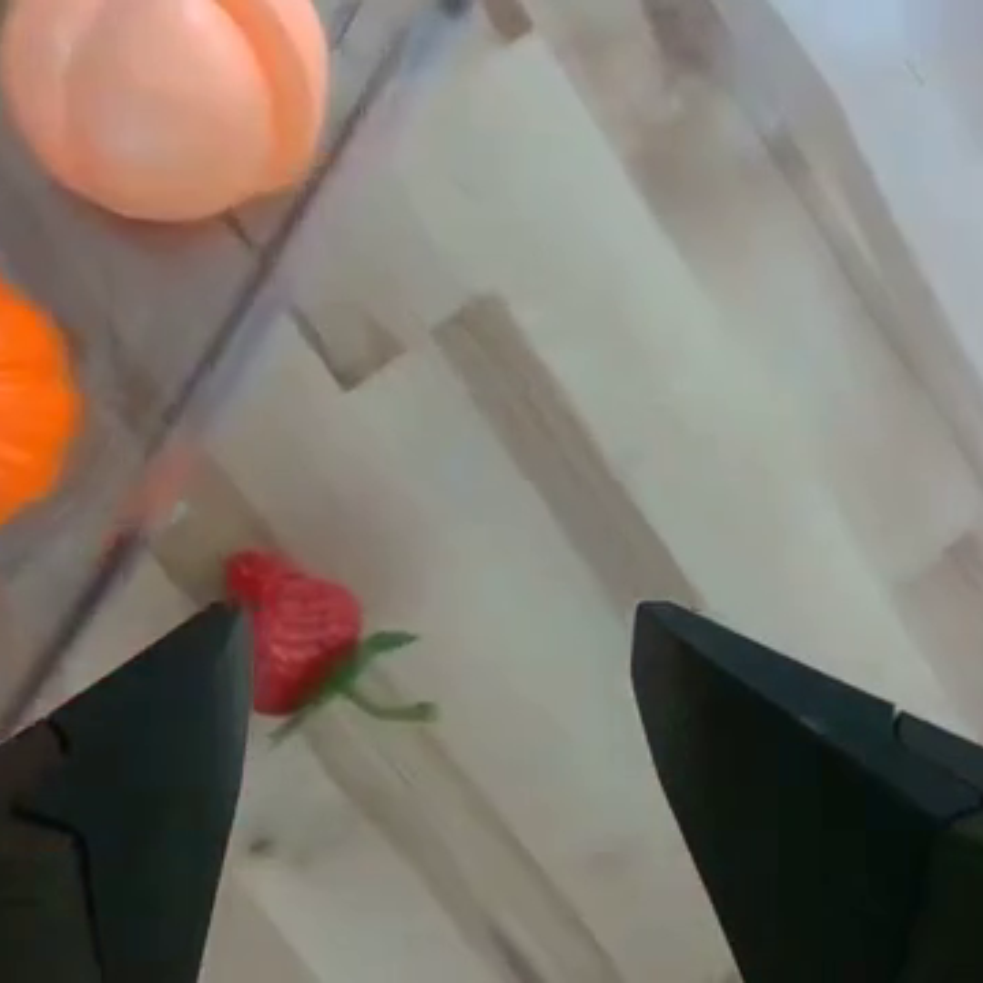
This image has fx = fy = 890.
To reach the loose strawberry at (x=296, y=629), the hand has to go left.
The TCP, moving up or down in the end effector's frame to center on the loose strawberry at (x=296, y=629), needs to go 35 mm down.
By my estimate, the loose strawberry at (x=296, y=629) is 182 mm from the camera.
